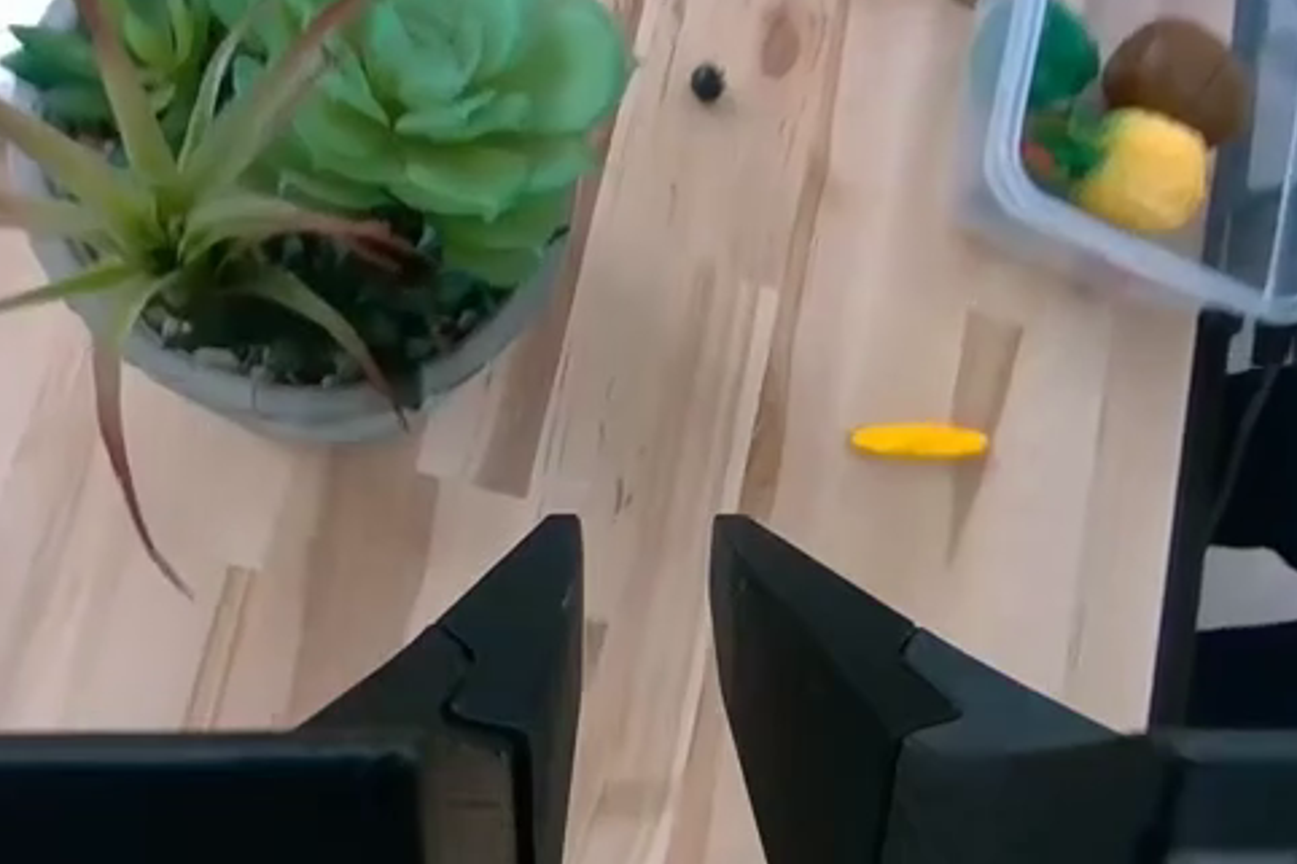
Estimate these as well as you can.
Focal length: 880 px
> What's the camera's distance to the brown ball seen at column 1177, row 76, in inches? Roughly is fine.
15 inches
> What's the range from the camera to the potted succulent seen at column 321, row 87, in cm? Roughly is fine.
17 centimeters
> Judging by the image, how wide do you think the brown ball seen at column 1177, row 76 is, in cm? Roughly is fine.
4 centimeters
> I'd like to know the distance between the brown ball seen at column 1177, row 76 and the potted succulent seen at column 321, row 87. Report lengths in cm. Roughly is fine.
40 centimeters
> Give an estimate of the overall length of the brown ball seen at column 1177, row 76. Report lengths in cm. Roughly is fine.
6 centimeters
